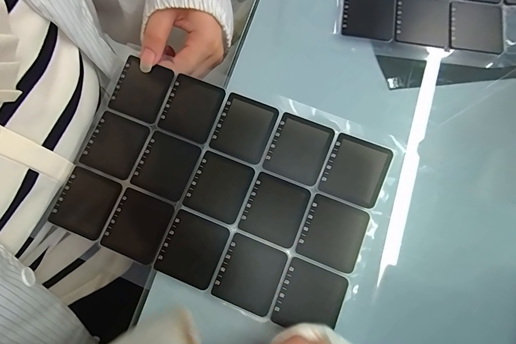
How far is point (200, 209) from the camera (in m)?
0.252
